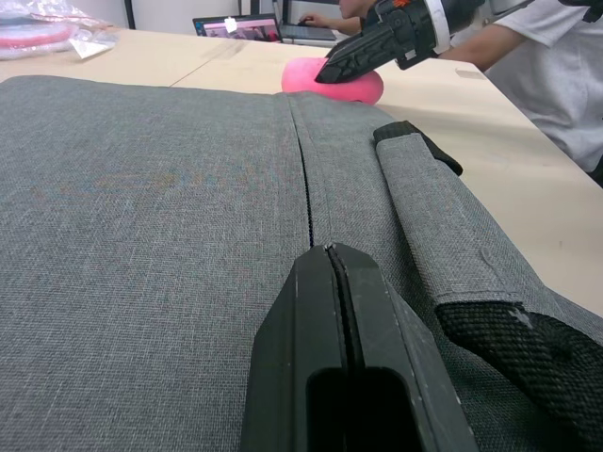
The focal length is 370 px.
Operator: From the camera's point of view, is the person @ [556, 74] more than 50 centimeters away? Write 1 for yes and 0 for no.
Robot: 1
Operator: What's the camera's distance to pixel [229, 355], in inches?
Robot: 3.5
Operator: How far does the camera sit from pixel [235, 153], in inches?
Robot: 6.4
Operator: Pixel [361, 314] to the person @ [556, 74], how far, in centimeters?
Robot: 99.8
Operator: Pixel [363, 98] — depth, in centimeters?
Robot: 30.9
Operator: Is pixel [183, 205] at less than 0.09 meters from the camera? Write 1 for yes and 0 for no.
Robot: 0
